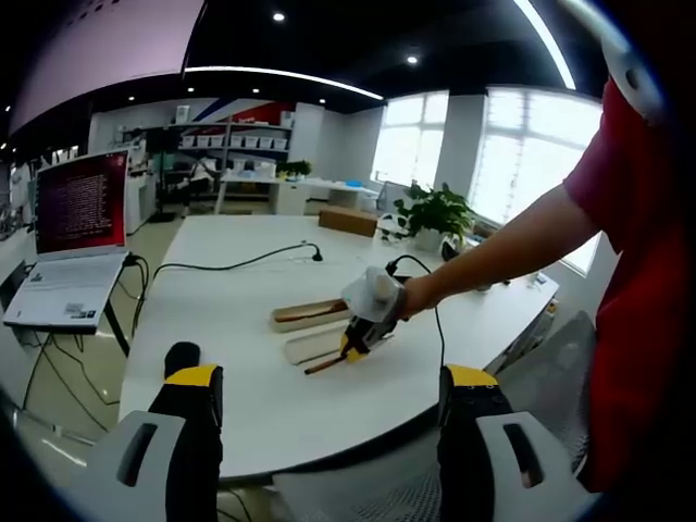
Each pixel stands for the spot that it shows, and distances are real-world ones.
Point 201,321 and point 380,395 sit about 38 centimeters from each other.
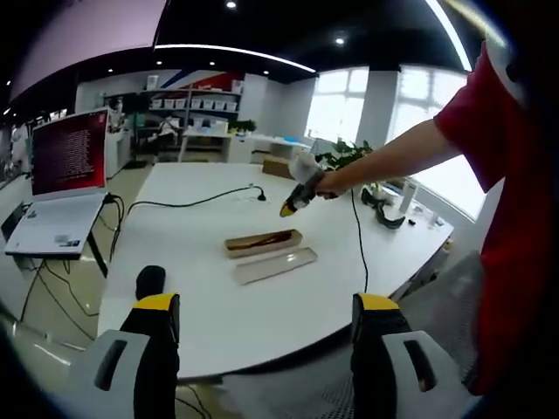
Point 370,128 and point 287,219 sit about 284 centimeters from each other.
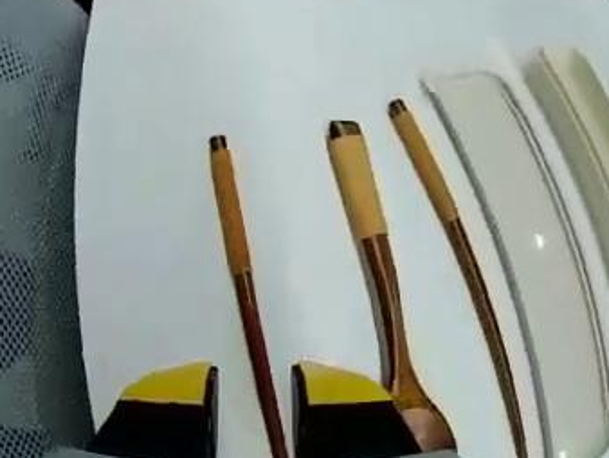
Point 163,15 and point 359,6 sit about 12 centimeters from each other.
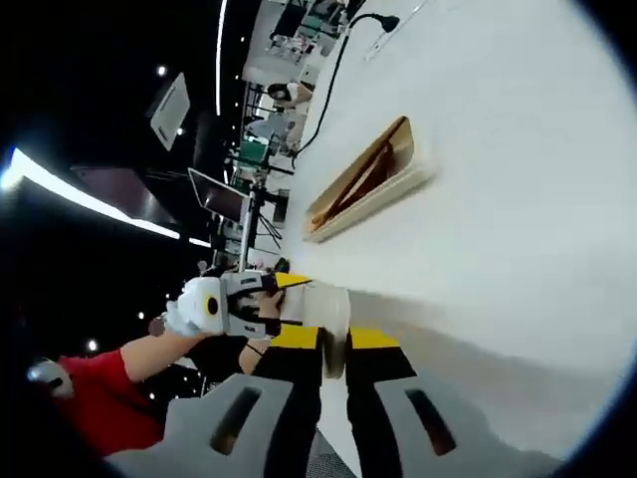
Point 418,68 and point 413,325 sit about 25 centimeters from each other.
